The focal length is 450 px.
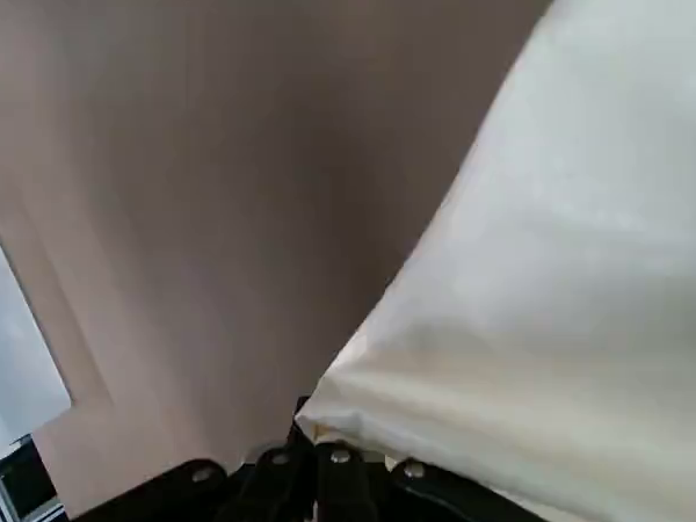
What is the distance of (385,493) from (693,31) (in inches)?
6.70

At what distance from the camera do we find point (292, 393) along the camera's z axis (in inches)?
13.50

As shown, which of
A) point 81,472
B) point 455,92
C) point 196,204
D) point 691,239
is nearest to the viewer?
point 691,239

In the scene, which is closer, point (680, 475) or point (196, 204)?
point (680, 475)

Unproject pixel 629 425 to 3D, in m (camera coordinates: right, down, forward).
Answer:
(0.092, 0.054, 0.145)

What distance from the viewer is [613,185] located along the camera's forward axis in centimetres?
15.8

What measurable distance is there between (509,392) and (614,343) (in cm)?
4.3

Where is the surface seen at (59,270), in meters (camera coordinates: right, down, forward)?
(-0.352, 0.012, 0.546)

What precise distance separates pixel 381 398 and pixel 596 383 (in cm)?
7.7

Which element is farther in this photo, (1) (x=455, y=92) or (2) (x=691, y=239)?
(1) (x=455, y=92)

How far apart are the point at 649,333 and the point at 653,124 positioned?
7.2cm

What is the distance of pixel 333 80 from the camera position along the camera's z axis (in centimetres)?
23.8

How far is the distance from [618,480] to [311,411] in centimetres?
9.7

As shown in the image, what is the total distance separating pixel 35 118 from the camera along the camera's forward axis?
0.461 meters

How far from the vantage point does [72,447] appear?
740 millimetres

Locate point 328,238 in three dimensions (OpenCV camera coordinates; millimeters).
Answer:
(-12, -14, 274)

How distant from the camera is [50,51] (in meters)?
0.404

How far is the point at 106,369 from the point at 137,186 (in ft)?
0.927

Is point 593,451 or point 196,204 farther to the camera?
point 196,204

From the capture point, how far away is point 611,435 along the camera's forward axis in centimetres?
14.4

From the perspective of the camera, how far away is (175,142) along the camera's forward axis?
33.5 cm

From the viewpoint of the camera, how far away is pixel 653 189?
0.505ft

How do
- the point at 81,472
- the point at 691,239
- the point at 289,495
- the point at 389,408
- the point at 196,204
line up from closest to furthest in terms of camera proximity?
the point at 289,495, the point at 389,408, the point at 691,239, the point at 196,204, the point at 81,472
